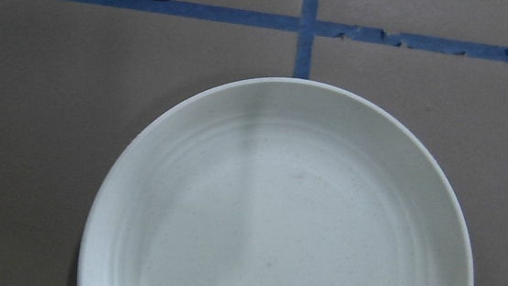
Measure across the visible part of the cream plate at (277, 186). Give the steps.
Actual span ~ 20.2 cm
Edges: (84, 234), (467, 234)
Span in pixels = 467 - 84 = 383 px
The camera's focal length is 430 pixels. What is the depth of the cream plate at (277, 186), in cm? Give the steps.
Distance = focal length * actual span / span in pixels = 430 * 20.2 / 383 = 22.7 cm
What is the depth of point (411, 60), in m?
0.268
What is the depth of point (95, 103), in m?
0.260
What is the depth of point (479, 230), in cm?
25.4
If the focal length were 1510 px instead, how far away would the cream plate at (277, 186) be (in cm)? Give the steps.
Distance = focal length * actual span / span in pixels = 1510 * 20.2 / 383 = 79.6 cm
